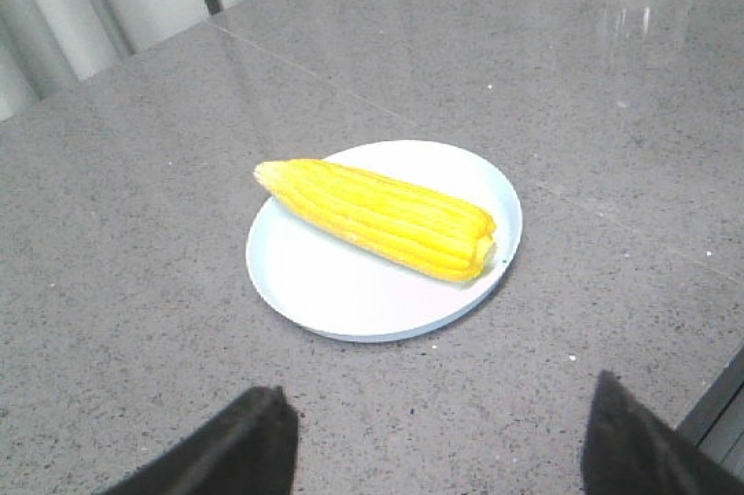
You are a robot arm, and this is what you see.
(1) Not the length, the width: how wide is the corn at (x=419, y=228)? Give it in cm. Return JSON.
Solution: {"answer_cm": 4.9}
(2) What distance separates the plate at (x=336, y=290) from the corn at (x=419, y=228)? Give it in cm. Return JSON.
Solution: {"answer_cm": 7.0}
